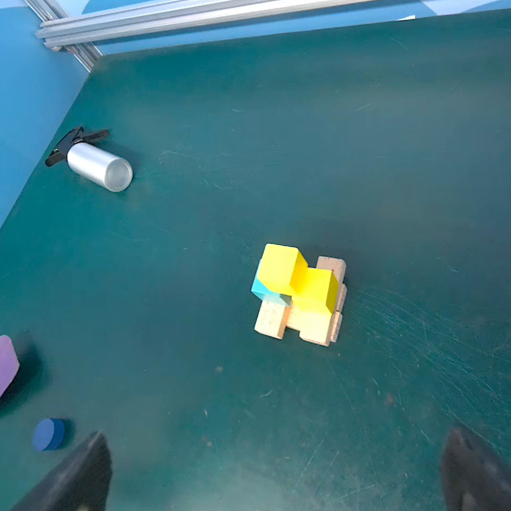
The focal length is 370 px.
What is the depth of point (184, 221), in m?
0.478
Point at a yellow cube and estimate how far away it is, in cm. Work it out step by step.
Pixel: (282, 266)
Edge pixels: (259, 263), (306, 275)
Apparent size = √((306 - 259)² + (275 - 263)²) = 49 px
Real size ≈ 4.1 cm
Distance = focal length · real size / apparent size = 370 · 4.1 / 49 = 31.0 cm
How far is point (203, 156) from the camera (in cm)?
51.6
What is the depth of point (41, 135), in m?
0.692
